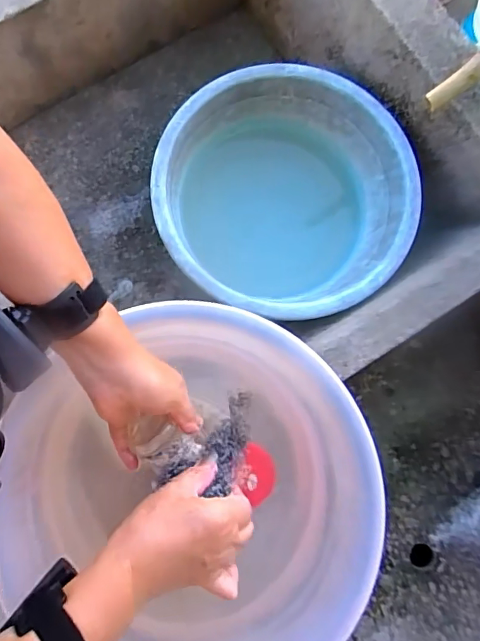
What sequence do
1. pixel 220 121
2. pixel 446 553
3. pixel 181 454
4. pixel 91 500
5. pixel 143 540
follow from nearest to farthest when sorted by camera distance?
1. pixel 143 540
2. pixel 181 454
3. pixel 91 500
4. pixel 220 121
5. pixel 446 553

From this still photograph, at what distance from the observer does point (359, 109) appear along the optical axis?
0.653 meters

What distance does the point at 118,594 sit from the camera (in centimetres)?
34.2

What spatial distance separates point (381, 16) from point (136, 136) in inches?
15.67

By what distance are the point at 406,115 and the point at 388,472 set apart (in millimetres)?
521

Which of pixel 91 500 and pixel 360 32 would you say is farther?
pixel 360 32

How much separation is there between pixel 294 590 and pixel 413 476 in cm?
35.7

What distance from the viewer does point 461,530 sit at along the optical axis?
776 mm

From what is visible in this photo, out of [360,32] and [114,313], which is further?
[360,32]

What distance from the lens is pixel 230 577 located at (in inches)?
16.84

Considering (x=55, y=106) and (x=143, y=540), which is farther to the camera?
(x=55, y=106)

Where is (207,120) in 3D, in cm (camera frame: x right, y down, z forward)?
(-4.8, -29.1, 65.3)

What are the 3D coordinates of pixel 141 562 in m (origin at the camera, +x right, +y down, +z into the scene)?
(-0.074, 0.175, 0.357)

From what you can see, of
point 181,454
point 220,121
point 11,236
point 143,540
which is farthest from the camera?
point 220,121

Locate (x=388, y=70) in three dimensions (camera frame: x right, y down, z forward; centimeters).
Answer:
(20.1, -34.7, 64.8)

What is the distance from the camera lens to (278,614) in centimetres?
47.0

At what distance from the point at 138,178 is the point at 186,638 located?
24.04 inches

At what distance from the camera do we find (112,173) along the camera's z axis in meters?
0.733

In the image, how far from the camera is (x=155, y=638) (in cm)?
47.1

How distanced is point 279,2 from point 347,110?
0.773 feet

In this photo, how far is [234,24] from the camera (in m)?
0.788

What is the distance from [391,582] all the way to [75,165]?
0.787 m

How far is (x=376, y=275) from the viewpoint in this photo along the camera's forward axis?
62.3 cm
